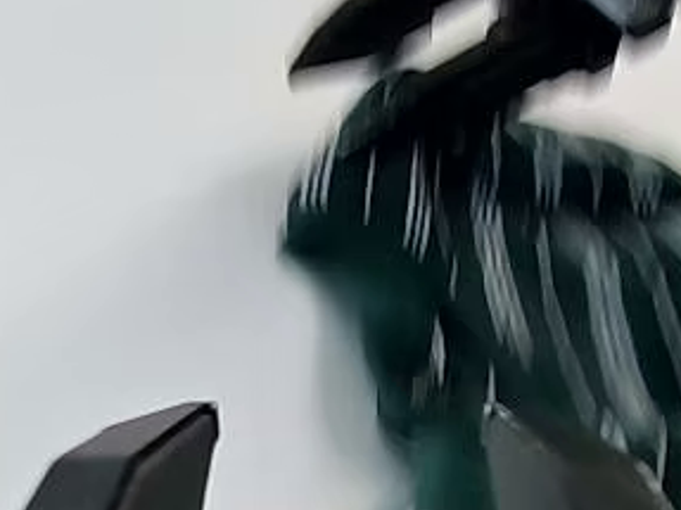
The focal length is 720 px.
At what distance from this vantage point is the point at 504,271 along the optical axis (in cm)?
25.6

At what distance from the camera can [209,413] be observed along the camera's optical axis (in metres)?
0.093

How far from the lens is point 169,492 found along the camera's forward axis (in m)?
0.076

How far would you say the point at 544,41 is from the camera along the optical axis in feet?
0.853

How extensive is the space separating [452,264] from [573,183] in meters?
0.088

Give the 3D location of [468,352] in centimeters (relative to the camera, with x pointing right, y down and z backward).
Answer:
(4.0, 3.1, -22.1)

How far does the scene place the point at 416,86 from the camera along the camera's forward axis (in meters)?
0.267

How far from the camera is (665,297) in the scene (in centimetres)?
26.9

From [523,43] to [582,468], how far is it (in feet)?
0.704

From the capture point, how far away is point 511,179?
29.9 cm

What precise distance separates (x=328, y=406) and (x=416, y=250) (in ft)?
0.241

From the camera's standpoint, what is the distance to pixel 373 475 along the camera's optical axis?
18.8 cm

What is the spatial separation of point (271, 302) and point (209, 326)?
0.076 ft

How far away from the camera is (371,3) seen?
25.5cm

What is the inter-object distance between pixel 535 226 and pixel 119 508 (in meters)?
0.241

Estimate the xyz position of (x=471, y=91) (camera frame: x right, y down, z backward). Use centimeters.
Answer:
(4.6, -5.7, -26.5)

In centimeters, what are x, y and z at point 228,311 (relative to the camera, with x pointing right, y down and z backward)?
(-3.4, 1.8, -22.0)
